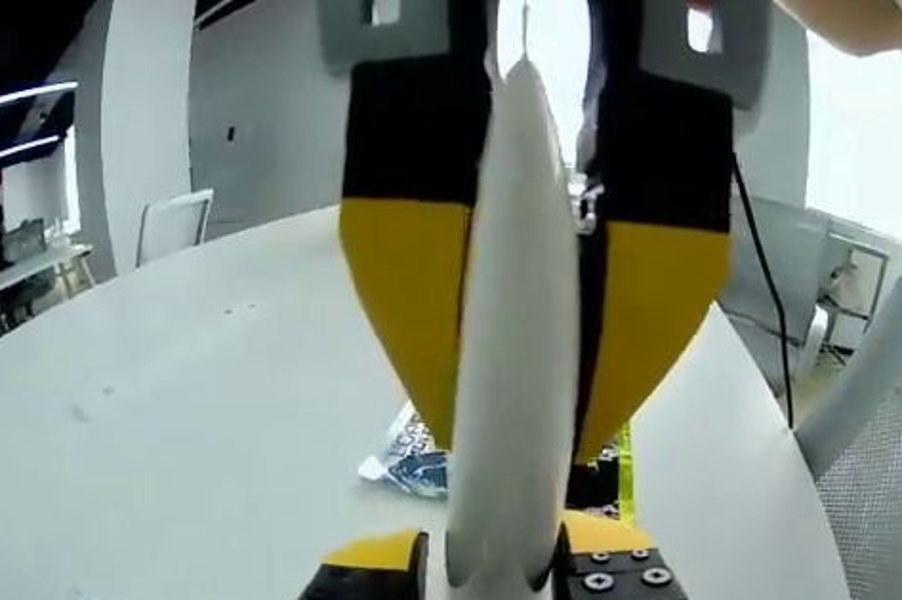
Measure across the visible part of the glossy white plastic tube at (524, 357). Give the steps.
Physical size ≈ 1.7 cm
Endpoints: (460, 352), (578, 362)
Apparent size = √((578 − 460)² + (362 − 352)²) = 118 px
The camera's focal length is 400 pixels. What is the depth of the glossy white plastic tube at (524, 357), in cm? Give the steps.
Depth = focal length × physical size / apparent size = 400 × 1.7 / 118 = 5.8 cm
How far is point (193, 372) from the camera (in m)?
0.318
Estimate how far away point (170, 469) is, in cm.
20.4
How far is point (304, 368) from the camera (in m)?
0.332
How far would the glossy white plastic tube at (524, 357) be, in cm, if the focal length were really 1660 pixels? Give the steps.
Depth = focal length × physical size / apparent size = 1660 × 1.7 / 118 = 23.9 cm
